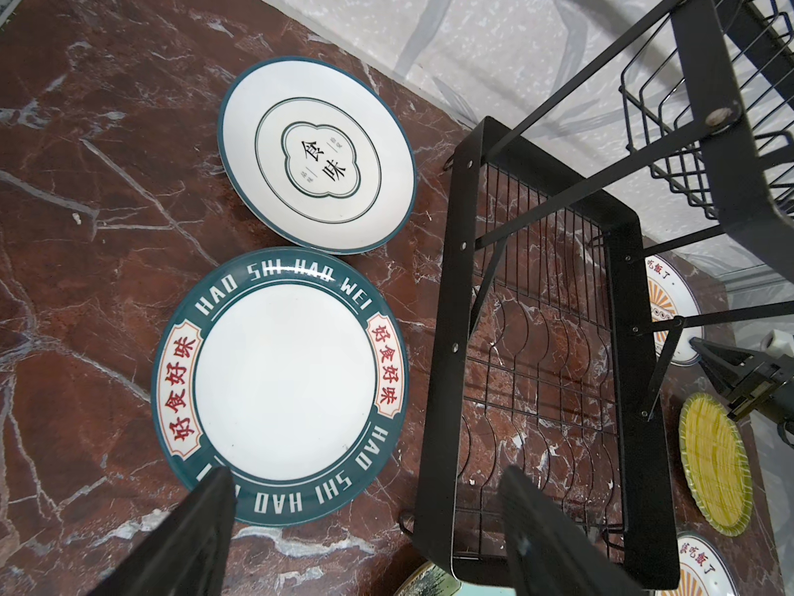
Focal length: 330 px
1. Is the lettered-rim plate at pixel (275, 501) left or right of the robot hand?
left
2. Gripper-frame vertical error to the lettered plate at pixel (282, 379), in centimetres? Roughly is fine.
down by 9cm
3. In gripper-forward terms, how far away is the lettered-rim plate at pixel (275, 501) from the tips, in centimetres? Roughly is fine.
about 9cm
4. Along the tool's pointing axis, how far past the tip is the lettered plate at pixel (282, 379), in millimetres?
about 154mm
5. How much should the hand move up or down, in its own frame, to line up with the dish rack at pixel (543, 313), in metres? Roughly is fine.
down by 0.13m
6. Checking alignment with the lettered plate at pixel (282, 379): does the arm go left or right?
left
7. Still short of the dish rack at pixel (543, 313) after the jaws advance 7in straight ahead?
yes
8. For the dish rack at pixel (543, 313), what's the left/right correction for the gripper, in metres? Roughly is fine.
right by 0.23m
